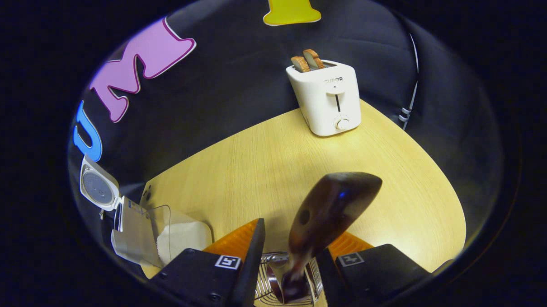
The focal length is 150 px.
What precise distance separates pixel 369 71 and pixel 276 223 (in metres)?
0.533

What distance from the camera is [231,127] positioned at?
1.541 ft

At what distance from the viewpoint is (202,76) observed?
29.0 cm

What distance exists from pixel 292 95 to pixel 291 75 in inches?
6.59

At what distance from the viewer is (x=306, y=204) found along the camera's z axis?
63mm

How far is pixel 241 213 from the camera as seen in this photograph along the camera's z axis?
0.268 metres

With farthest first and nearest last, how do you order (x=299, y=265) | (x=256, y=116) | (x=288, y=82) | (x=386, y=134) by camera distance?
(x=256, y=116), (x=288, y=82), (x=386, y=134), (x=299, y=265)

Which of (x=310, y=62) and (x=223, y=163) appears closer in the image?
(x=310, y=62)

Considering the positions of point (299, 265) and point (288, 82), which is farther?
point (288, 82)

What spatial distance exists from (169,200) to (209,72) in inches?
19.03

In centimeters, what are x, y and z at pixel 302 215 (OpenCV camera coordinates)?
(1.4, 3.4, 6.4)

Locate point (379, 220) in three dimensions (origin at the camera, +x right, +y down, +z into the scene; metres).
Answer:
(0.157, 0.111, 0.151)

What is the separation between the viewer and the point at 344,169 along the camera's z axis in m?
0.245

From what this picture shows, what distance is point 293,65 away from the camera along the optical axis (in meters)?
0.336

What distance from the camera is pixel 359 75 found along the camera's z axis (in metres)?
0.335

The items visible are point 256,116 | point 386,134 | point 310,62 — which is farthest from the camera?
point 256,116

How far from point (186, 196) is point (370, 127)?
1.824 feet

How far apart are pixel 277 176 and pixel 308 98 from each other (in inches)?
7.40

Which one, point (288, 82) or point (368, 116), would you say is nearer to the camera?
point (368, 116)

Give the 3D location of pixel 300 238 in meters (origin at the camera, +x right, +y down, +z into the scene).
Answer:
(0.013, 0.049, 0.061)

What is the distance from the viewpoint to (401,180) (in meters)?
0.173

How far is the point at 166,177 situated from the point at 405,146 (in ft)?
2.728

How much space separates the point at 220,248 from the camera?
0.251 feet
